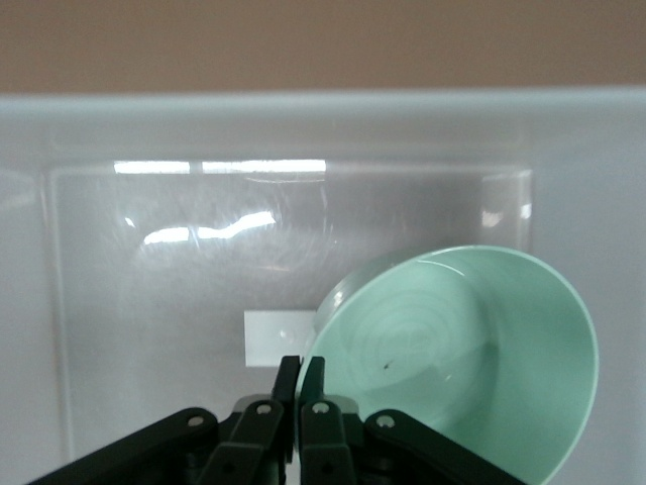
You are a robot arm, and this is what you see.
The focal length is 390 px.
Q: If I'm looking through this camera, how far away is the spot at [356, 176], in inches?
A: 9.3
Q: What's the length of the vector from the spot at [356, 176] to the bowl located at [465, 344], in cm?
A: 11.3
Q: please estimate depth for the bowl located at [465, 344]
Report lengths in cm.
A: 19.2
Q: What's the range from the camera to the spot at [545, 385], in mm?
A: 164
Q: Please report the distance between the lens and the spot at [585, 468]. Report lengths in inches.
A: 10.0
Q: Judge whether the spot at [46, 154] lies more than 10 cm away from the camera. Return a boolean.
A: true
